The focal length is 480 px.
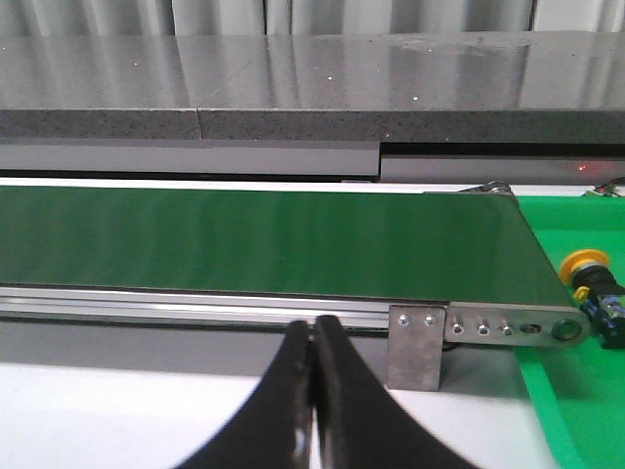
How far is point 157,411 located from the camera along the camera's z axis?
1.015 ft

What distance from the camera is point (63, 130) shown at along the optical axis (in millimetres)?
616

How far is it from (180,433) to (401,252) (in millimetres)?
184

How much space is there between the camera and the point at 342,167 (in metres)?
0.609

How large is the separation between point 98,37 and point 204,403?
1.044 metres

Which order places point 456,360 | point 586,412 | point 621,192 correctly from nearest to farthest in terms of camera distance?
point 586,412 → point 456,360 → point 621,192

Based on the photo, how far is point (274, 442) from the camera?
0.067 meters

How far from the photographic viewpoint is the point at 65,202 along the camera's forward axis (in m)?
0.419

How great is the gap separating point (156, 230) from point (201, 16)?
0.959m

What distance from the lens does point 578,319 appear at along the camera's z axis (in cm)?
27.7

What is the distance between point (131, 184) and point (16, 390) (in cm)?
33.9

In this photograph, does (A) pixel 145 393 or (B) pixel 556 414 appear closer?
(B) pixel 556 414

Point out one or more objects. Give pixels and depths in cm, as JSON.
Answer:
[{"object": "white tabletop", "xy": [118, 421], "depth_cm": 30.3}, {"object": "button", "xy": [593, 283], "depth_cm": 36.3}]

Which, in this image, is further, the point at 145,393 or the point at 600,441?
the point at 145,393

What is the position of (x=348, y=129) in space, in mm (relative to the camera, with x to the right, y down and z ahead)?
(46, -110, 567)

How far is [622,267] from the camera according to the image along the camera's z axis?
0.431 metres

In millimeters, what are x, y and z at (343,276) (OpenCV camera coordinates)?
(22, 34, 313)

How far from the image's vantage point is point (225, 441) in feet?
0.222
